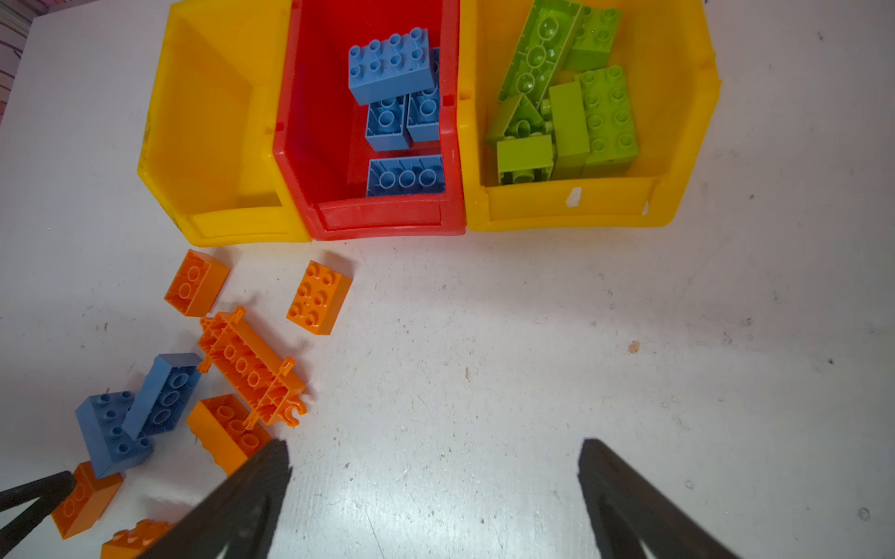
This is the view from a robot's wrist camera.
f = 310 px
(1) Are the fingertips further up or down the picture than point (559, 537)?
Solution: up
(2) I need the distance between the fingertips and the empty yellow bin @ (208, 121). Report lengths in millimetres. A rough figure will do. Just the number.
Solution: 327
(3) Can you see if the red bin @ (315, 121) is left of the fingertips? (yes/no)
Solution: yes
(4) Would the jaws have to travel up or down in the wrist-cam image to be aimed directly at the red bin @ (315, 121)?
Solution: up
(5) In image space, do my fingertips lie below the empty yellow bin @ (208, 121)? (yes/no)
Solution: yes
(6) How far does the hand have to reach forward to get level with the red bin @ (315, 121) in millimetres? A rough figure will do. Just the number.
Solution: 194
